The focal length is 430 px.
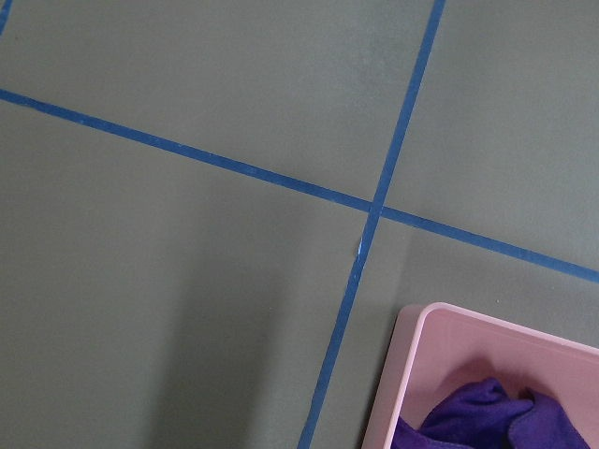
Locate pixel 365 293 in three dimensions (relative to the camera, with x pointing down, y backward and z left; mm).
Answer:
(64, -393, -59)

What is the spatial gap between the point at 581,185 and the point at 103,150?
447 mm

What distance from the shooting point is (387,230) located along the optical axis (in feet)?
1.305

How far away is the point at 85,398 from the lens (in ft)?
1.275

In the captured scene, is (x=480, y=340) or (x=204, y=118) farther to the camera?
(x=204, y=118)

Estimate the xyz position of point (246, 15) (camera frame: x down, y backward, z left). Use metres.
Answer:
(-0.202, -0.420, 0.052)

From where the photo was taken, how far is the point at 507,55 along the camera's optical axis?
1.348 feet

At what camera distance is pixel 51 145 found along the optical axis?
1.348 ft

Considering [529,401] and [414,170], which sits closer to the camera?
[529,401]

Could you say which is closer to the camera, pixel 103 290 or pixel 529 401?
pixel 529 401

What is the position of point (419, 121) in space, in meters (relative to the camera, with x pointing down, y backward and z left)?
(-0.096, -0.407, -0.112)

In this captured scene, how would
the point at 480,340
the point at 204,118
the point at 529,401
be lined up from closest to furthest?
the point at 529,401, the point at 480,340, the point at 204,118

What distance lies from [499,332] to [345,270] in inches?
5.71

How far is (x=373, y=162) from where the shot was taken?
0.404 metres

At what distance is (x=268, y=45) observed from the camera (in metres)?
0.416

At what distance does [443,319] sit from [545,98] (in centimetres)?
22.9

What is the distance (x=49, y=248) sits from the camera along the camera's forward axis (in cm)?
40.1

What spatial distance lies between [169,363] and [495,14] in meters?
0.448

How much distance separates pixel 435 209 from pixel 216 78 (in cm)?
24.1

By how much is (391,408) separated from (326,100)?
27.1 centimetres

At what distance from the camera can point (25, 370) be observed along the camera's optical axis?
0.391 m

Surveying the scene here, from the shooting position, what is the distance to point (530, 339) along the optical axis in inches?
14.97

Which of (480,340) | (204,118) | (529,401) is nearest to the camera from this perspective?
(529,401)
